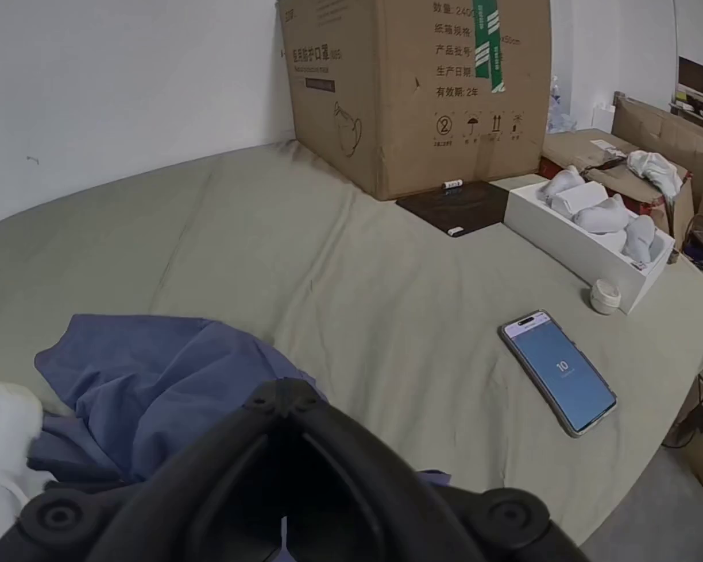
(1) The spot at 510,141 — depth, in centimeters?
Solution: About 70.3 centimeters from the camera.
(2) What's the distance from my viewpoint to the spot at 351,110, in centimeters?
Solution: Approximately 63.5 centimeters.
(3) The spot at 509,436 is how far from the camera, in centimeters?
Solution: Looks like 26.5 centimeters.
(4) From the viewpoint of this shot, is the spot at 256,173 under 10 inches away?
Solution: no
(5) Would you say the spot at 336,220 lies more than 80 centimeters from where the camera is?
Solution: no
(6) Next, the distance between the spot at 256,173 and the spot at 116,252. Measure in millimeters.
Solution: Straight line: 420 millimeters.
